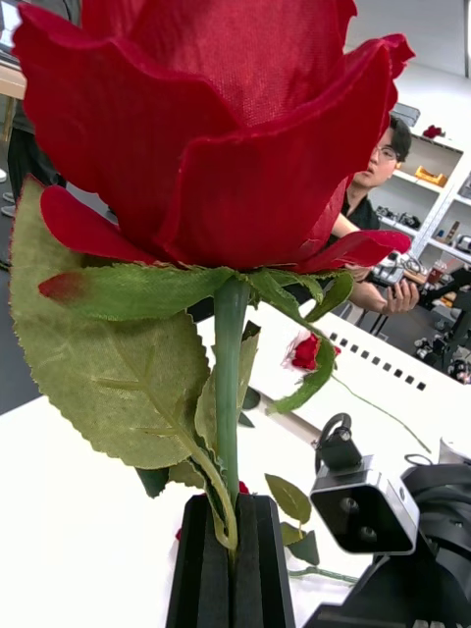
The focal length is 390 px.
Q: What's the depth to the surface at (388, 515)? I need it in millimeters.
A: 183
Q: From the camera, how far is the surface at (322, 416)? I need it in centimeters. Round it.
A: 65
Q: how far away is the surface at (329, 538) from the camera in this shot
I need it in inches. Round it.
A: 18
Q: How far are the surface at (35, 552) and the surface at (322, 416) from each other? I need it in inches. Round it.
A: 18
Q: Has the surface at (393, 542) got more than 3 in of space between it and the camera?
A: yep
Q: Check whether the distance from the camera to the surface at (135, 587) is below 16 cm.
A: nope
